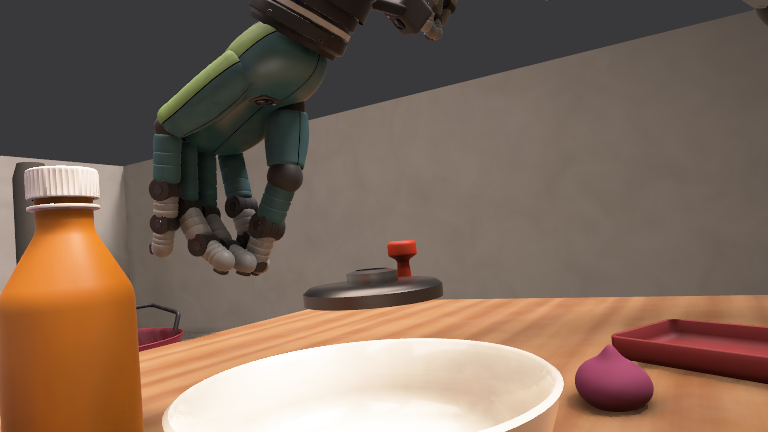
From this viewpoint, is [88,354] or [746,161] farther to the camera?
[746,161]

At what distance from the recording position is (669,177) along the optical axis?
3.540 metres

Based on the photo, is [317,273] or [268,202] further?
[317,273]

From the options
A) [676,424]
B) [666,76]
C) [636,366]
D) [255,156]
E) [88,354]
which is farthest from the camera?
[255,156]

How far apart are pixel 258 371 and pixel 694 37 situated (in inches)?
161.73

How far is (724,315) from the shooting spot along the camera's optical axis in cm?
51.0

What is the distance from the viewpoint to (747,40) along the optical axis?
331.2 cm

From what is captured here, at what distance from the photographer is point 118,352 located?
22.9 cm

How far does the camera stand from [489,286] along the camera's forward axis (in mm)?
4208

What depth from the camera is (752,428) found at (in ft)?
0.794

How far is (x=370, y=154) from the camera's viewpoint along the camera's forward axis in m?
4.804

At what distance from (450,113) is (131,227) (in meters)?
4.711

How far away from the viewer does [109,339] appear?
8.89 inches

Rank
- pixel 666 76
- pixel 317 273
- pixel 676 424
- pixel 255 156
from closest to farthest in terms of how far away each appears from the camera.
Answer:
pixel 676 424 < pixel 666 76 < pixel 317 273 < pixel 255 156

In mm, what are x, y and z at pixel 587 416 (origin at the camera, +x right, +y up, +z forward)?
(111, -109, 275)

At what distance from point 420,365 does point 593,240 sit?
3862mm

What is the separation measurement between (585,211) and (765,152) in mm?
1160

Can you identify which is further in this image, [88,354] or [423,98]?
[423,98]

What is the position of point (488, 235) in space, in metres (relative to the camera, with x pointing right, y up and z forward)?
(0.874, -0.163, 4.212)

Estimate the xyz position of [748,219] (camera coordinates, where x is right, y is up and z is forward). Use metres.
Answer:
(2.397, -0.023, 3.311)

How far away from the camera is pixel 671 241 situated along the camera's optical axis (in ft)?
11.597

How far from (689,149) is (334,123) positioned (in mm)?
3061

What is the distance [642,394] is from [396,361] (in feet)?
0.444
